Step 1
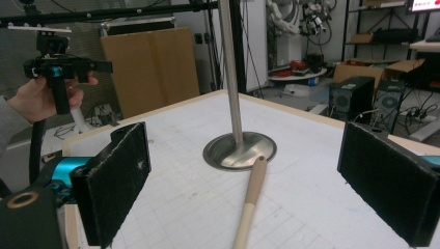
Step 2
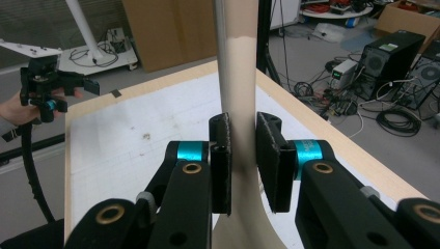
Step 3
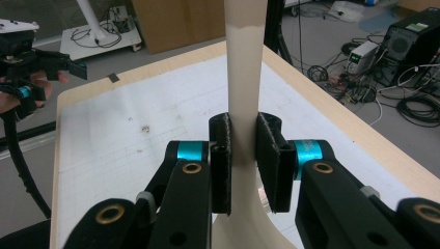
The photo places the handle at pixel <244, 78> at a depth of 9.1 cm.
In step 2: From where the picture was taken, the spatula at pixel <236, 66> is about 9.2 cm away.
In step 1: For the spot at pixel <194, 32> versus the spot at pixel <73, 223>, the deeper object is the spot at pixel <194, 32>.
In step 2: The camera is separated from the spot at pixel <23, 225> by 107.8 cm.
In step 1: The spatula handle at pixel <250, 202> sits 30.8 cm from the camera.
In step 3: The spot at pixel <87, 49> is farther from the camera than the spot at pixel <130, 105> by 139.6 cm.
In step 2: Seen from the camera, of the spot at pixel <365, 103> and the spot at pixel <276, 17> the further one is the spot at pixel <276, 17>.
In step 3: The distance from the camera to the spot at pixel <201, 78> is 57.0 cm.
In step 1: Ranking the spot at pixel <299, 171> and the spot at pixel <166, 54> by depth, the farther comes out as the spot at pixel <166, 54>.
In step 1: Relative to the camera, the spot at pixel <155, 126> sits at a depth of 63.0 cm.
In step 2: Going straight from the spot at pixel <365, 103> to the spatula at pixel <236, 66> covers 175.7 cm.
